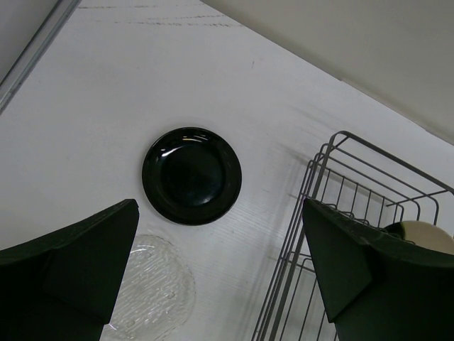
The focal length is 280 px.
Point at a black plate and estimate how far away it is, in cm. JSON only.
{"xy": [191, 170], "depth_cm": 42.7}
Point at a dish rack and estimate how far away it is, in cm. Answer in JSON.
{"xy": [376, 188], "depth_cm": 52.7}
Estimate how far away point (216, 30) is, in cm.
49.4
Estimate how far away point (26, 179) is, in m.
0.370
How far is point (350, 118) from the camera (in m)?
0.540
